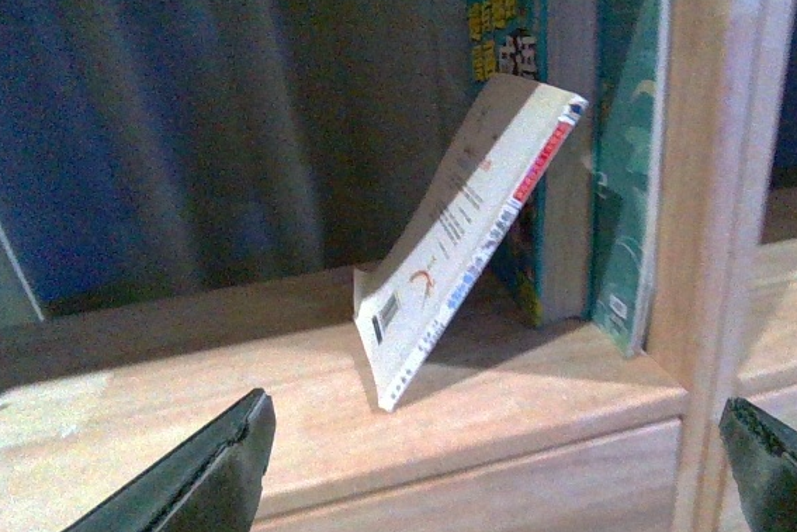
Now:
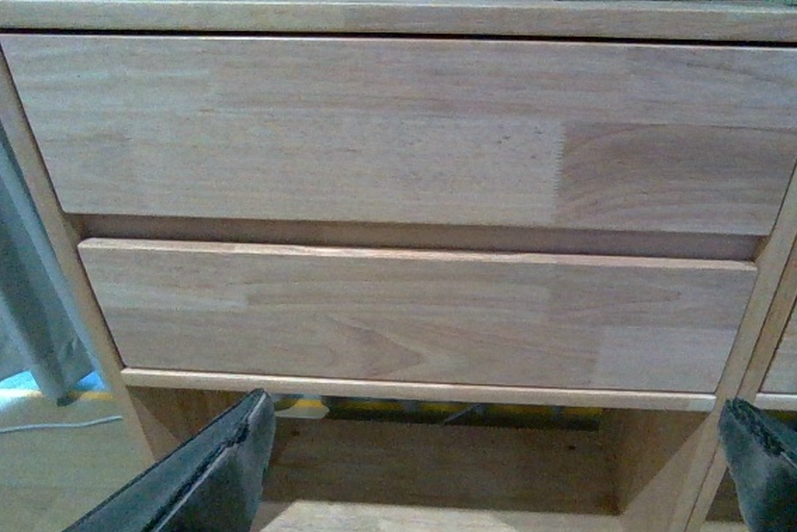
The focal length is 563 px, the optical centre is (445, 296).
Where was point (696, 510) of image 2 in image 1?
out of view
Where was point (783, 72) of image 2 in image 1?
[638, 450]
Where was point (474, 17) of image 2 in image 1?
[296, 497]
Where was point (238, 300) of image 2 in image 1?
out of view
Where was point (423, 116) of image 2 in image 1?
out of view
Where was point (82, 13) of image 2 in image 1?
out of view
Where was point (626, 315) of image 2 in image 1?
out of view
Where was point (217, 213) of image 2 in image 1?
out of view
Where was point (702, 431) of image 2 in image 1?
out of view
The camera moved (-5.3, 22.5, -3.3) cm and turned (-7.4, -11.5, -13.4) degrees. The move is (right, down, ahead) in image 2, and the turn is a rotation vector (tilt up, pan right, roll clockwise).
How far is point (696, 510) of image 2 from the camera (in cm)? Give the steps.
Match in image 1: out of view, so can't triangulate
Depth by eye ~ 59.5 cm
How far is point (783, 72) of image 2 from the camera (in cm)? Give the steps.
Match in image 1: (638, 450)
Lens distortion: small
Corrected for the turn = (638, 450) rotated by (7.4, 11.5, 13.4) degrees = (729, 440)
Parallax in y = 440 - 72 = 368 px
Pixels from centre = 440 - 296 = 144 px
Depth = (focal length * move down - pixels from centre * move ahead) / parallax = (563 * 22.5 - 144 * (-3.3)) / 368 = (12667.5 - (-475.2)) / 368 = 13142.7 / 368 = 35.7 cm
